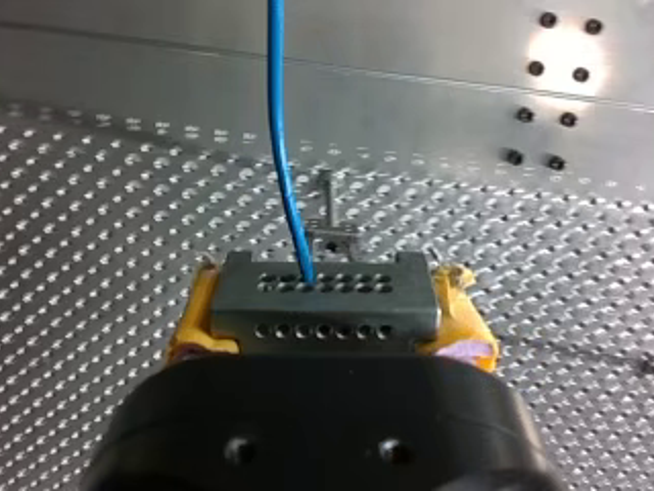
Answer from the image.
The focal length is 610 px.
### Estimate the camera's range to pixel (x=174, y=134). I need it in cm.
45.5 centimetres.

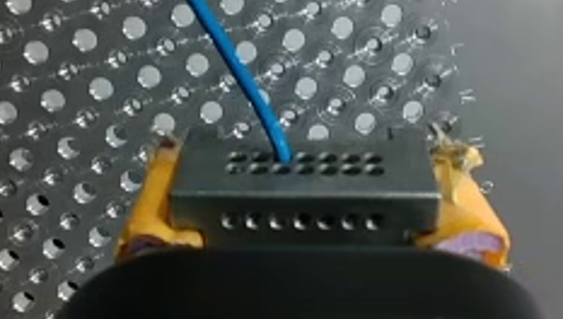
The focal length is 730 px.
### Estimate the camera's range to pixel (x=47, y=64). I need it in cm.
30.1 centimetres.

